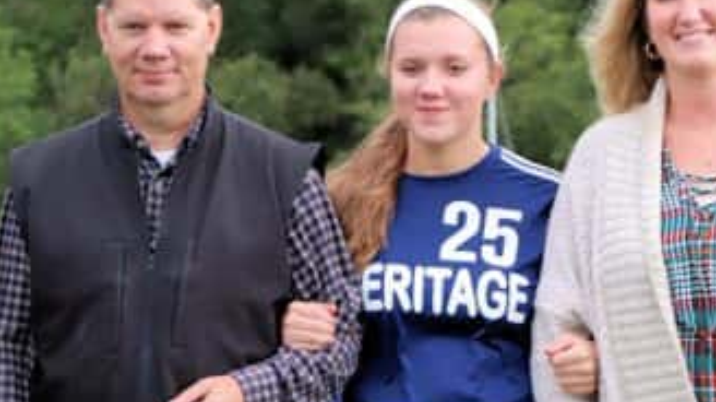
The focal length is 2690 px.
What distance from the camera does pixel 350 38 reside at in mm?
55820

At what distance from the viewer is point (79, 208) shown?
240 inches

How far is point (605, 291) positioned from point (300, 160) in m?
0.76

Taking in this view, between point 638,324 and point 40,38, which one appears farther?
point 40,38

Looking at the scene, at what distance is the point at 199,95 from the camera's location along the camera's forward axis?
6.18 metres

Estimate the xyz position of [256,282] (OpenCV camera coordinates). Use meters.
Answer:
(-0.23, 0.18, 6.07)

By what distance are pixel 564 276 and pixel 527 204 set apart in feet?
0.90

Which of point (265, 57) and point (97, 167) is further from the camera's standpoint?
point (265, 57)

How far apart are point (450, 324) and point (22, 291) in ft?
3.27

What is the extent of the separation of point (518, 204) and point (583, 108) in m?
44.2

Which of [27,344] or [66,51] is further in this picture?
[66,51]

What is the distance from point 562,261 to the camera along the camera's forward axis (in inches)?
246

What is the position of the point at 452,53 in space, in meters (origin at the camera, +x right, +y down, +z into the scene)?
(0.23, -0.35, 6.47)

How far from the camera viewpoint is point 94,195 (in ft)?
20.1

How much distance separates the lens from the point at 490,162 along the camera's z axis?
6516 millimetres

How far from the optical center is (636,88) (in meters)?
6.54

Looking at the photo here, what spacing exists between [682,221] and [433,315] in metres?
0.62

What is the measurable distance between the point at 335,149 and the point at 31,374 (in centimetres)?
4645

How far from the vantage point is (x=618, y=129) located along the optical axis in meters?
6.38

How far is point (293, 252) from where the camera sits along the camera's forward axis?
6.16m

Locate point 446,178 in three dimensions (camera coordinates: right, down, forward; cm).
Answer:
(21, -6, 649)
